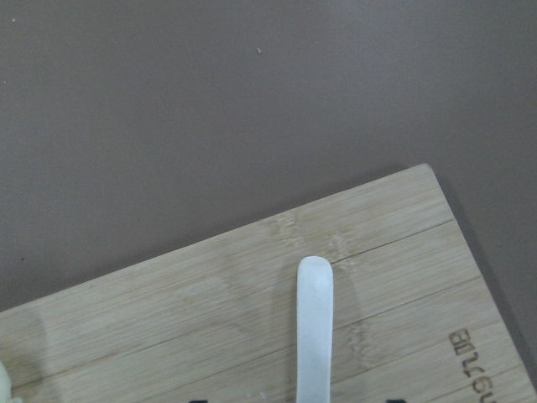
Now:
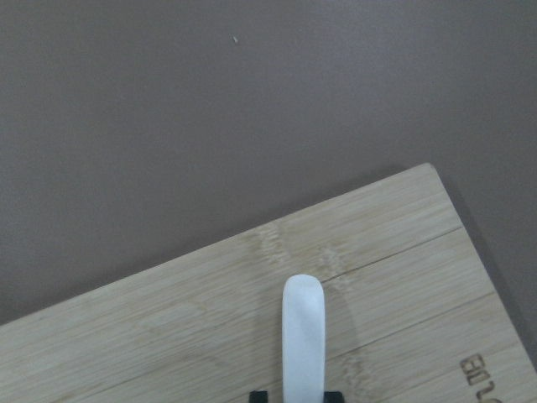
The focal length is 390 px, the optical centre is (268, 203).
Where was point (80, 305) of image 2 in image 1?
[124, 277]
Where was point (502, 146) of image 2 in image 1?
[493, 150]
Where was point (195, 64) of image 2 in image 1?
[223, 71]
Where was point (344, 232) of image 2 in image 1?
[351, 221]
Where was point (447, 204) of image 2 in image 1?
[441, 199]
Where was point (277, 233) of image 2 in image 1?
[293, 221]
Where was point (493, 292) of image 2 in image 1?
[479, 276]
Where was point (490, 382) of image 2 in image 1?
[474, 353]
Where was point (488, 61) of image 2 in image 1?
[484, 74]
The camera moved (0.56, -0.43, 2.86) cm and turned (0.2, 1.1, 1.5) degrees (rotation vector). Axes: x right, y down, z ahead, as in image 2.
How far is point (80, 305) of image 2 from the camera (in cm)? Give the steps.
In image 1: (124, 277)
Lens distortion: small
With the camera's turn undone = (124, 277) rotated by (-0.2, -1.1, -1.5) degrees = (117, 283)
Shift in x = 117 − 80 = 37 px
Pixels from centre = 117 − 268 = -151 px
Depth = (focal length × move right − pixels from centre × move ahead) ÷ shift = (390 × 0.56 − (-151) × 2.86) ÷ 37 = (218.4 − (-431.86)) ÷ 37 = 650.26 ÷ 37 = 17.6 cm
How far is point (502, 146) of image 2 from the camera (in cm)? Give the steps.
In image 1: (493, 150)
Lens distortion: small
With the camera's turn undone = (493, 150) rotated by (-0.2, -1.1, -1.5) degrees = (482, 146)
Shift in x = 482 − 502 = -20 px
Pixels from centre = 482 − 268 = 214 px
Depth = (focal length × move right − pixels from centre × move ahead) ÷ shift = (390 × 0.56 − 214 × 2.86) ÷ (-20) = (218.4 − 612.04) ÷ (-20) = -393.64 ÷ (-20) = 19.7 cm
